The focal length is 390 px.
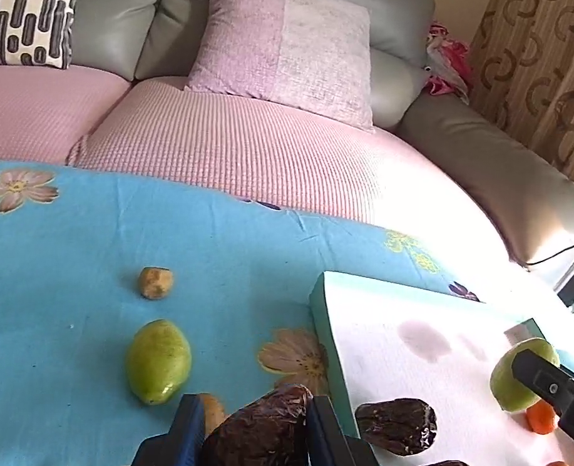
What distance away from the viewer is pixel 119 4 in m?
0.766

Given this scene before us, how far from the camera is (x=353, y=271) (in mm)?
370

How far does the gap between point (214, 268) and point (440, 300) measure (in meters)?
0.211

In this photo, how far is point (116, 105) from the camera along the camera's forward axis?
70.8 cm

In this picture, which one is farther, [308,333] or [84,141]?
[84,141]

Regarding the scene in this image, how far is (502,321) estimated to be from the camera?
1.237 feet

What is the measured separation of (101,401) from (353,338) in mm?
193

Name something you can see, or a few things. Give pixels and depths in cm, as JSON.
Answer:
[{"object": "small brown fruit", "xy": [156, 281], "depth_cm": 25.0}, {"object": "tray", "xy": [322, 314], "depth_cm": 27.5}, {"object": "dark wrinkled date", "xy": [254, 464], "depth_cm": 8.5}]

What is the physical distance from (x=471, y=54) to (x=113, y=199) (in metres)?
1.533

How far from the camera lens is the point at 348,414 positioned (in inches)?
7.97

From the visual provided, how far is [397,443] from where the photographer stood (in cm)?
20.0

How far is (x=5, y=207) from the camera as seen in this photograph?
10.82 inches

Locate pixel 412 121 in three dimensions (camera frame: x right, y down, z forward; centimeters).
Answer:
(34.9, -31.9, 100.4)

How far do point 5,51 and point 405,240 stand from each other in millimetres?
820

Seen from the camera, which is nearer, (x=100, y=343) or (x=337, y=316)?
(x=100, y=343)

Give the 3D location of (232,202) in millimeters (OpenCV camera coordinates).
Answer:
(-56, -32, 396)

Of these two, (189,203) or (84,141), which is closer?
(189,203)

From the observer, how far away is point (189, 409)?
0.100 m
